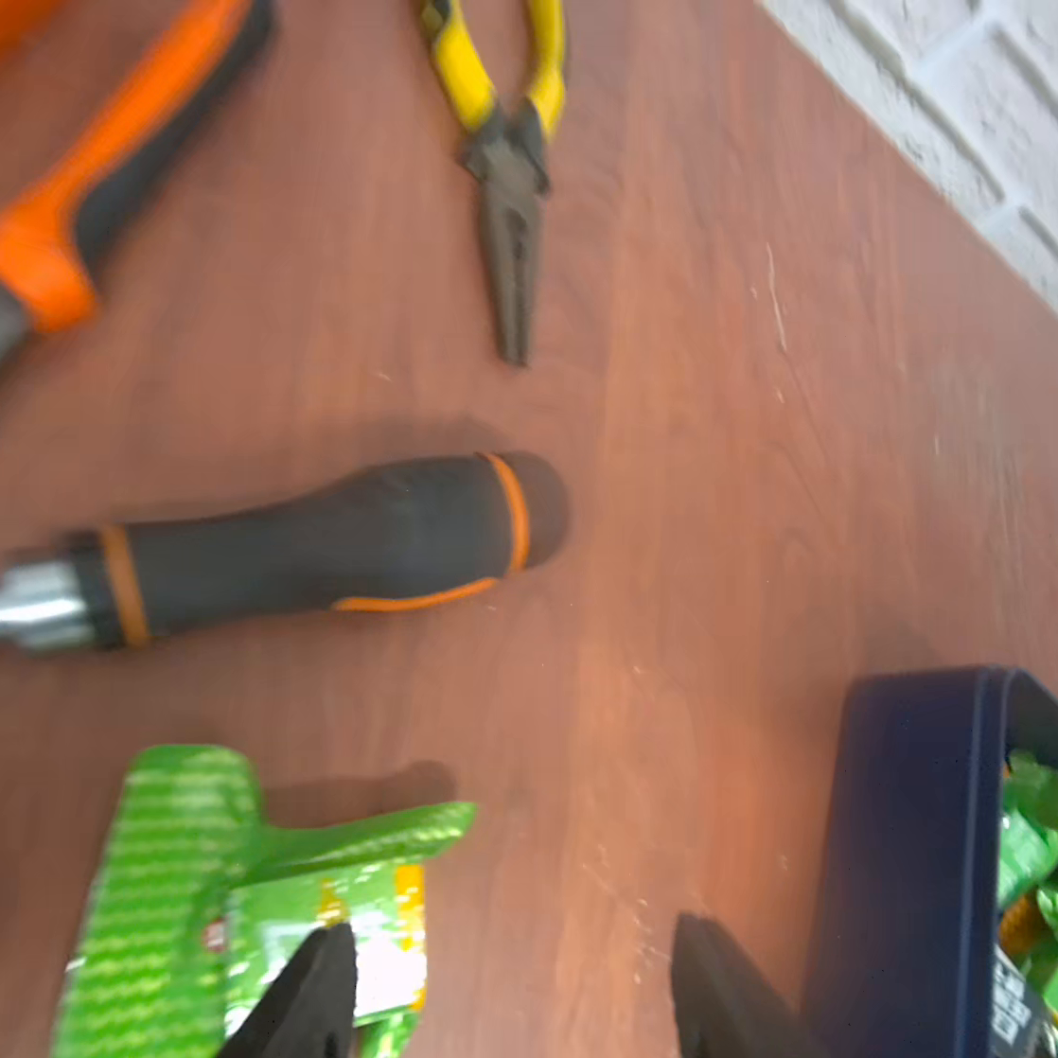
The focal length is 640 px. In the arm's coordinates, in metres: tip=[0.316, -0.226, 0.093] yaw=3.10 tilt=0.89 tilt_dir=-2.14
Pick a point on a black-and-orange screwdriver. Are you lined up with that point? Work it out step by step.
Black-and-orange screwdriver: at (313, 552)
Where the gripper would land if it went straight down: (384, 888)
Gap right in the image ~ -0.023 m
Gap up in the image ~ 0.068 m
Image right, in the arm's axes = (cos(yaw), sin(yaw)) = (cos(3.10), sin(3.10)) = (-0.999, 0.042)
Image up, in the arm's axes = (-sin(yaw), cos(yaw)) = (-0.042, -0.999)
Move = gap right * image right + gap up * image up = -0.023 * (-0.999, 0.042) + 0.068 * (-0.042, -0.999) = (0.020, -0.069) m
Target = tip + move = (0.316, -0.226) + (0.020, -0.069) = (0.336, -0.295) m
Distance to move = sqrt(0.020**2 + (-0.069)**2) = 0.072 m
Lined up (within 0.02 m)? 0.072 >= 0.02, so no
